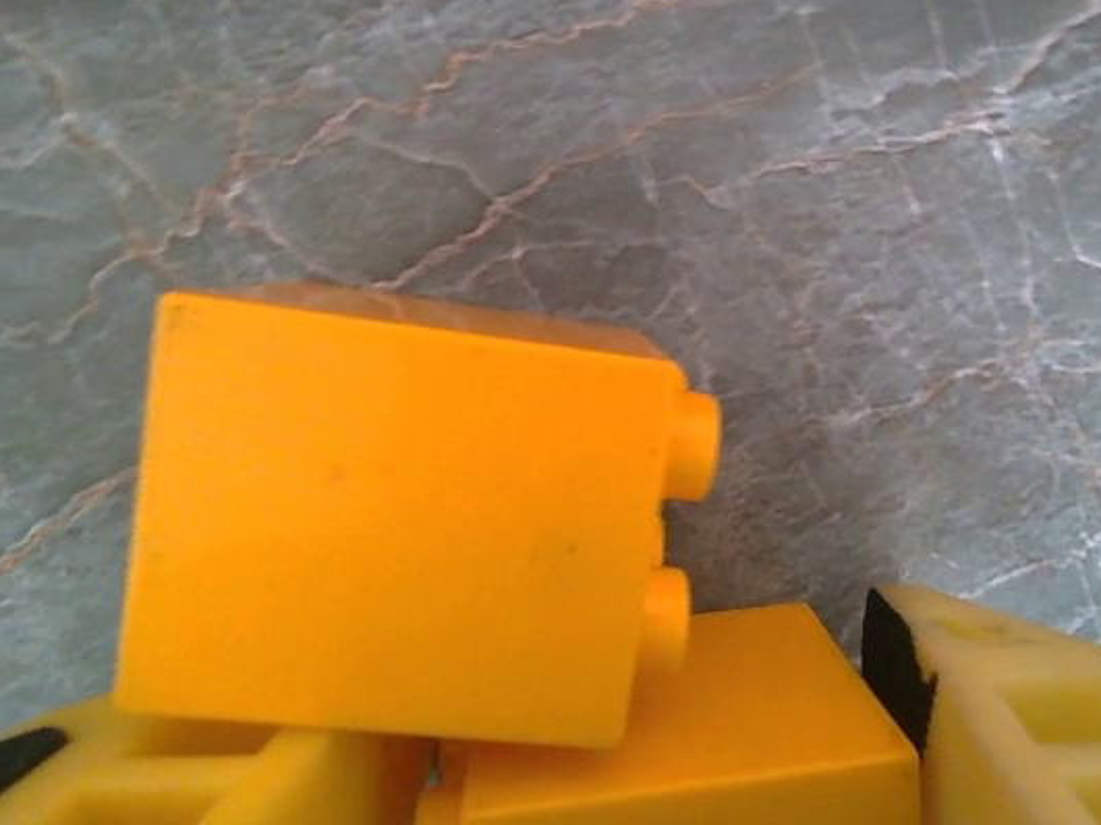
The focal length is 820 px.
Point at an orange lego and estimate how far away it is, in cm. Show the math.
Position in the image: (401, 498)
Edges: (142, 489), (661, 546)
Apparent size = √((661 - 142)² + (546 - 489)²) = 522 px
Physical size ≈ 3.9 cm
Depth = focal length · physical size / apparent size = 820 · 3.9 / 522 = 6.1 cm
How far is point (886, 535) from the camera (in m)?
0.10
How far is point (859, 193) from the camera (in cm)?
9.6
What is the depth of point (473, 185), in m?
0.09
